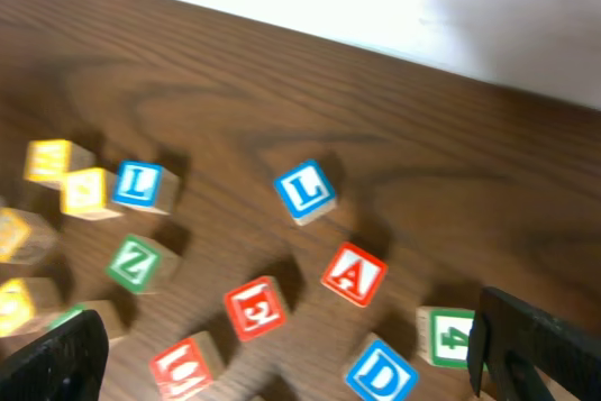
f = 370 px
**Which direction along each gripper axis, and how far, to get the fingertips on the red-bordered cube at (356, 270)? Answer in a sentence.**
It's 4.6 cm to the right, 5.8 cm down and 10.7 cm forward in the gripper's frame.

